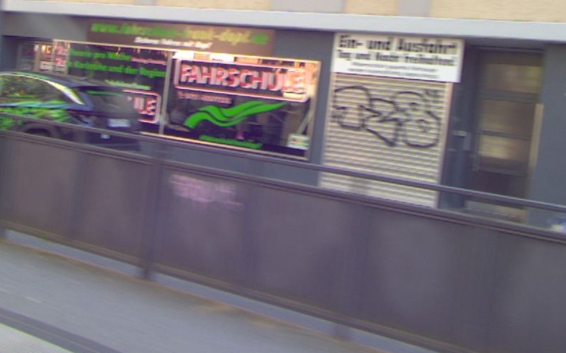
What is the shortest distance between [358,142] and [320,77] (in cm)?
144

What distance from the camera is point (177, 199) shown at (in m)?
4.77

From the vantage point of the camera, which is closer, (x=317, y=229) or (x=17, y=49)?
(x=317, y=229)

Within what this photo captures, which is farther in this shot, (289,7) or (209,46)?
(209,46)

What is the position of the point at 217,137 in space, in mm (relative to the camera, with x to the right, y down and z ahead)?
(-1646, -935, 17664)

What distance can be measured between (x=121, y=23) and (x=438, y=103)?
7462 millimetres

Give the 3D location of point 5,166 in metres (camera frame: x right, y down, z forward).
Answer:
(-2.19, -0.07, 5.42)

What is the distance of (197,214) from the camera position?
4680mm

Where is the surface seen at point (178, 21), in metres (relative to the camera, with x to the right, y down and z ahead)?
(-2.28, -3.25, 15.12)

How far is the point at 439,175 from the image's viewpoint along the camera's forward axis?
1316 centimetres

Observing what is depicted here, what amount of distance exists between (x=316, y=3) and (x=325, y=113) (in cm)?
208

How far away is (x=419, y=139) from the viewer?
43.7 ft

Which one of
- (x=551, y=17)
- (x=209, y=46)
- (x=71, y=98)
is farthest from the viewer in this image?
(x=209, y=46)

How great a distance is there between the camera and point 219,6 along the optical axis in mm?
14873

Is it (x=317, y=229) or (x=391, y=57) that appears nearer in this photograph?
(x=317, y=229)

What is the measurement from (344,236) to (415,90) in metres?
9.46

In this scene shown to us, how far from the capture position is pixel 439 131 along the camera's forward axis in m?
13.1

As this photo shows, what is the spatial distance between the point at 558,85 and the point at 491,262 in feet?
30.3

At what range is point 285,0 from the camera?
46.4 ft

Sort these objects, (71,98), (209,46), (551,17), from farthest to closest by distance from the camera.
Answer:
1. (209,46)
2. (551,17)
3. (71,98)

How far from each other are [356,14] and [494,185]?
158 inches

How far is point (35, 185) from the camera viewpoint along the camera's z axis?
5318mm

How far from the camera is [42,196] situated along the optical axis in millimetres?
5224
